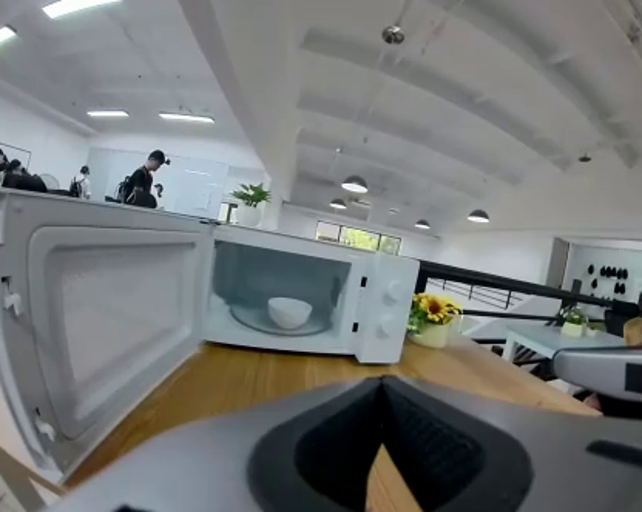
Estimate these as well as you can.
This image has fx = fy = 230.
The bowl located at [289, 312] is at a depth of 0.50 m.
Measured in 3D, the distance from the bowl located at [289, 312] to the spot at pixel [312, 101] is 4.04 m.
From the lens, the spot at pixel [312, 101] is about 3.53 m away.
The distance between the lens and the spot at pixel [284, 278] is 0.71 m.
